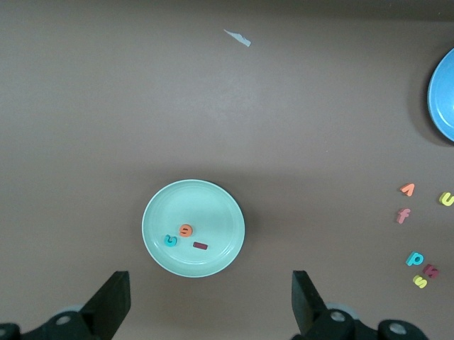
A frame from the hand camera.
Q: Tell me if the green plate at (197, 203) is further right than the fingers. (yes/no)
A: no
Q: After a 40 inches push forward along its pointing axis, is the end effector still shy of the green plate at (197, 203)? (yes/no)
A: no
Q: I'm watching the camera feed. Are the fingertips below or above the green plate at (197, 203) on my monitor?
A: below
